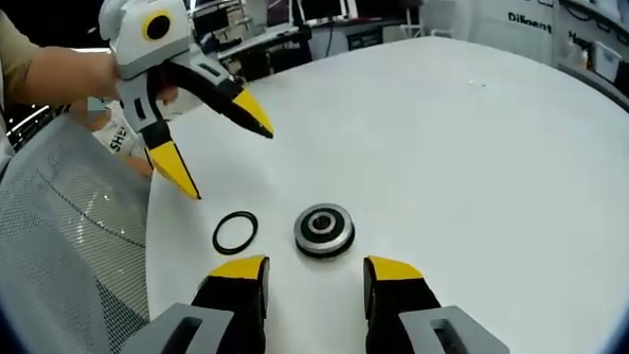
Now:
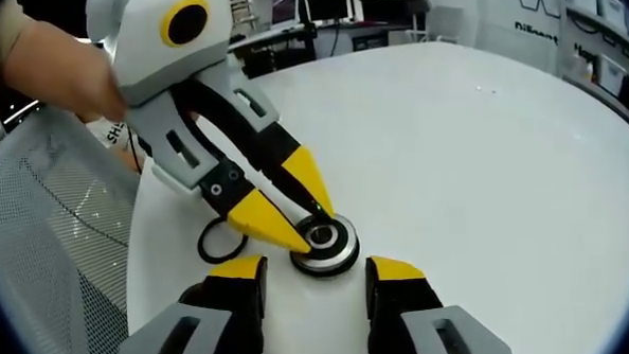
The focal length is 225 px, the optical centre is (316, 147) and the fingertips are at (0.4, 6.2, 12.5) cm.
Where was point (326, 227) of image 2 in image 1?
[325, 215]
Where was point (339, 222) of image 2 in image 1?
[336, 211]
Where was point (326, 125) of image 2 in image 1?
[322, 124]
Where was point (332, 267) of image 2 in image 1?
[331, 249]
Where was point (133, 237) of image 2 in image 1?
[149, 238]
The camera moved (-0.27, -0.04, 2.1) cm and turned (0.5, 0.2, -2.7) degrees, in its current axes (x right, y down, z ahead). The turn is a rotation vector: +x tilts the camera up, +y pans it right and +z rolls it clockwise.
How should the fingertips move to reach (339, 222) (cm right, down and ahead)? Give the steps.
Match in image 1: (336, 211)
Lens distortion: too large to triangulate
Depth by eye ~ 13.4 cm
Right of the camera = (x - centre x) * depth / focal length = (339 - 316) * 13.4 / 225 = 1.4 cm
Down from the camera = (y - centre y) * depth / focal length = (222 - 147) * 13.4 / 225 = 4.5 cm
Offset = (right, down, depth) - fingertips = (1.4, 4.5, 13.4) - (0.4, 6.2, 12.5) = (1.0, -1.7, 0.9) cm
Between the fingers? maybe
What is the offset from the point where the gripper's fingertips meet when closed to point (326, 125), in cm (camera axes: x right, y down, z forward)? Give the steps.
Match in image 1: (322, 124)
Lens distortion: small
With the camera's turn undone = (322, 124) rotated by (-0.5, -0.2, 2.7) degrees = (322, 126)
Parallax in x = 322 - 326 = -4 px, too small to triangulate
Depth by eye ~ 28.1 cm
Right of the camera = (x - centre x) * depth / focal length = (326 - 316) * 28.1 / 225 = 1.2 cm
Down from the camera = (y - centre y) * depth / focal length = (125 - 147) * 28.1 / 225 = -2.7 cm
Offset = (right, down, depth) - fingertips = (1.2, -2.7, 28.1) - (0.4, 6.2, 12.5) = (0.8, -8.9, 15.6) cm
Between the fingers? no
